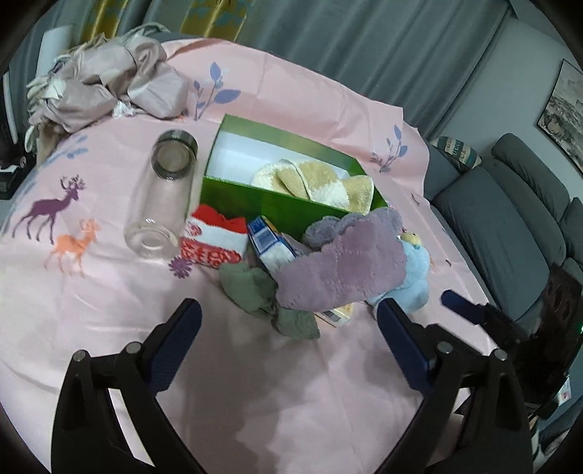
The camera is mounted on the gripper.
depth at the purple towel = 167 mm.
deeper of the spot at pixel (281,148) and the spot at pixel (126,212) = The spot at pixel (281,148).
